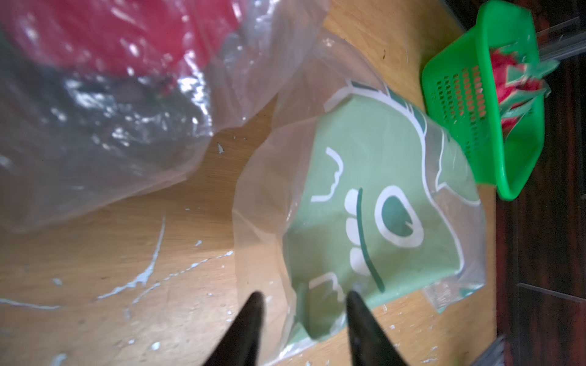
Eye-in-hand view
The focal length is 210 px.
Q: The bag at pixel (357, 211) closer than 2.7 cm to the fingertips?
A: nope
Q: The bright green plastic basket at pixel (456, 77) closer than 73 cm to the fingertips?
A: yep
